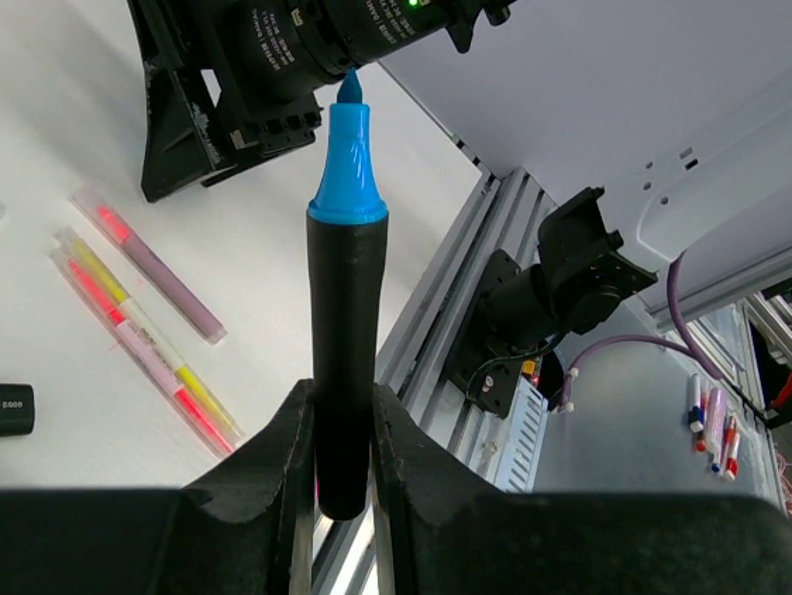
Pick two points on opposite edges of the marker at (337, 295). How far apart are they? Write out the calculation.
Physical size ≈ 1.4 cm
Endpoints: (310, 295), (379, 295)
Size in pixels = 379 − 310 = 69 px
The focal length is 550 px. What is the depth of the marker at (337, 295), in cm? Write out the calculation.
Distance = focal length × physical size / size in pixels = 550 × 1.4 / 69 = 11.2 cm
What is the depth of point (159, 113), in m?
0.304
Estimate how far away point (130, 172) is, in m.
0.354
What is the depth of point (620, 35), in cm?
60.4
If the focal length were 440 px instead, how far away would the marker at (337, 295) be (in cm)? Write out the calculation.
Distance = focal length × physical size / size in pixels = 440 × 1.4 / 69 = 8.9 cm
